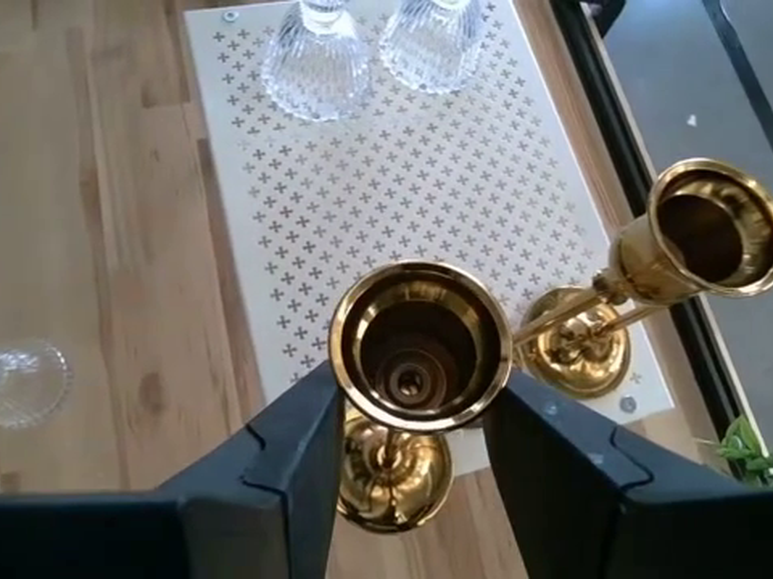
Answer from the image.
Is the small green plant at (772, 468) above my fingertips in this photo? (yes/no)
no
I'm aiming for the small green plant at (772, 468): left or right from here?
right
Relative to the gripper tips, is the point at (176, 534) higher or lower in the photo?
lower
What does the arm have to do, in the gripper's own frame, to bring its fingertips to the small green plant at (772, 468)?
27.5 cm to the right, 19.4 cm down, 20.5 cm forward
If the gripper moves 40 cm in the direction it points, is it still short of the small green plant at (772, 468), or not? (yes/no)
no
